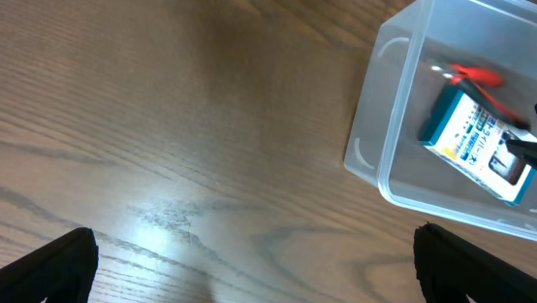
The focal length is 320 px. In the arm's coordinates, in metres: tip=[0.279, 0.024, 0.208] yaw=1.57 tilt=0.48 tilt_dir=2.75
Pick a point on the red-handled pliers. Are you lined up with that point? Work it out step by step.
Red-handled pliers: at (467, 76)
Spot straight below the gripper: (222, 160)
Offset right in the image ≈ 0.272 m
Offset up in the image ≈ 0.090 m
Image right, in the arm's axes = (cos(yaw), sin(yaw)) = (cos(1.57), sin(1.57)) = (0.001, 1.000)
Image up, in the arm's axes = (-sin(yaw), cos(yaw)) = (-1.000, 0.001)
Move = offset right × image right + offset up × image up = 0.272 × (0.001, 1.000) + 0.090 × (-1.000, 0.001) = (-0.090, 0.272) m
New position = tip + move = (0.279, 0.024) + (-0.090, 0.272) = (0.189, 0.296) m
Distance to move = √((-0.090)² + 0.272²) = 0.287 m
Lined up (within 0.02 m)? 0.287 ≥ 0.02, so no
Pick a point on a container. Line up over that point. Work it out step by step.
Container: at (469, 24)
Spot straight below the gripper: (222, 160)
Offset right in the image ≈ 0.232 m
Offset up in the image ≈ 0.132 m
Image right, in the arm's axes = (cos(yaw), sin(yaw)) = (cos(1.57), sin(1.57)) = (0.001, 1.000)
Image up, in the arm's axes = (-sin(yaw), cos(yaw)) = (-1.000, 0.001)
Move = offset right × image right + offset up × image up = 0.232 × (0.001, 1.000) + 0.132 × (-1.000, 0.001) = (-0.132, 0.232) m
New position = tip + move = (0.279, 0.024) + (-0.132, 0.232) = (0.147, 0.256) m
Distance to move = √((-0.132)² + 0.232²) = 0.267 m
Lined up already (within 0.02 m)? 0.267 ≥ 0.02, so no
